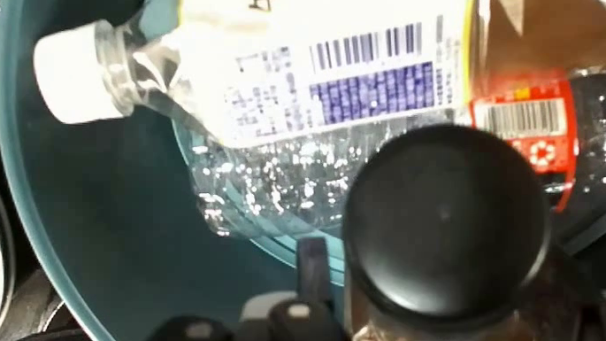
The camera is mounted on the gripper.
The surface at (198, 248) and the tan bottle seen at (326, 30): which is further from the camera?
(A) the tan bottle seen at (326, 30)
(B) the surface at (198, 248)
(B)
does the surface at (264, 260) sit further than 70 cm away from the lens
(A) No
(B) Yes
(A)
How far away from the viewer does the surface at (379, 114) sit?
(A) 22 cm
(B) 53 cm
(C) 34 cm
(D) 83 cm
(A)
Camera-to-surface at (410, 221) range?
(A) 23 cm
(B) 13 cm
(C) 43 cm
(B)
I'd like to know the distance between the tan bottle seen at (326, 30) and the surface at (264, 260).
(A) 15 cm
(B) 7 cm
(A)
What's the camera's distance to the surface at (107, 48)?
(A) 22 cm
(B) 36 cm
(A)
